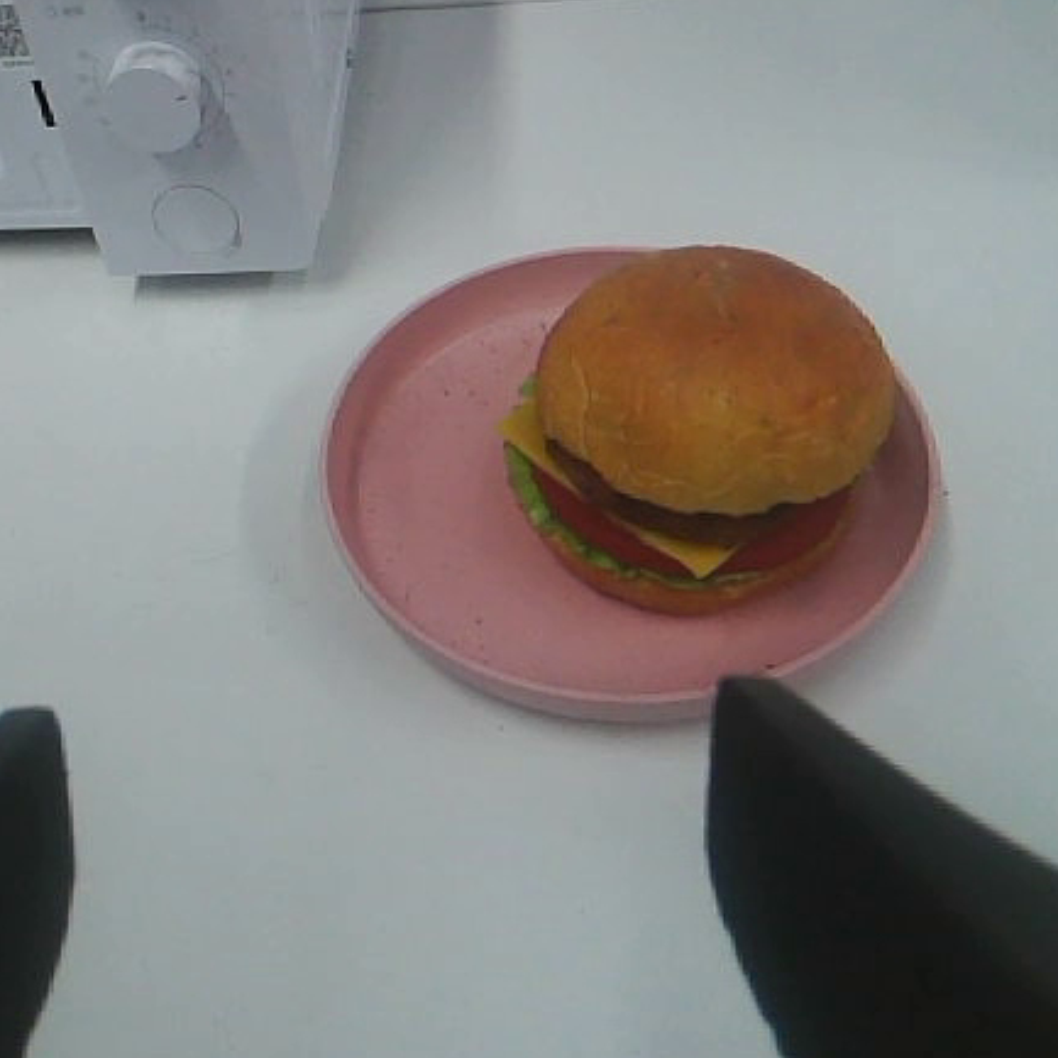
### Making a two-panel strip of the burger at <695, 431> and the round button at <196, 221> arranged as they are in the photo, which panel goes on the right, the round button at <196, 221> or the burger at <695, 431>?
the burger

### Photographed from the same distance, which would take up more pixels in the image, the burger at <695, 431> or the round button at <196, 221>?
the burger

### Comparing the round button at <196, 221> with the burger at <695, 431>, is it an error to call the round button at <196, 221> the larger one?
yes

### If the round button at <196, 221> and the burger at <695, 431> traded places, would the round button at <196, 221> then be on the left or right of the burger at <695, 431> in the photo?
right

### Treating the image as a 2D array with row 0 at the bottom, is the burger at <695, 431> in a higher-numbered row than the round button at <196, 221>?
no

